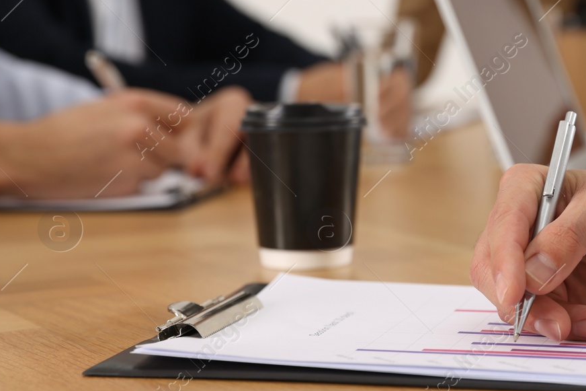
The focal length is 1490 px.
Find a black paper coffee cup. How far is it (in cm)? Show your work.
Pixel: (304, 181)
Edges: (304, 103), (306, 267)
Span in the image = √((306 − 304)² + (267 − 103)²) = 164 px
Real span ≈ 9.0 cm
Depth = focal length × real span / span in the image = 1490 × 9.0 / 164 = 81.8 cm
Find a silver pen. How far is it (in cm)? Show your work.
Pixel: (549, 201)
Edges: (515, 339), (570, 111)
Span in the image = √((570 − 515)² + (339 − 111)²) = 235 px
Real span ≈ 10.6 cm
Depth = focal length × real span / span in the image = 1490 × 10.6 / 235 = 67.2 cm
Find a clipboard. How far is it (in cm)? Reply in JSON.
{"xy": [287, 373], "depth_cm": 62.1}
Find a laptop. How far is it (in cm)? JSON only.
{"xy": [537, 66], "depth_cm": 115.7}
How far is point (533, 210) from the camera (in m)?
0.673
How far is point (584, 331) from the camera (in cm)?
66.5
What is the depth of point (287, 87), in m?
1.459
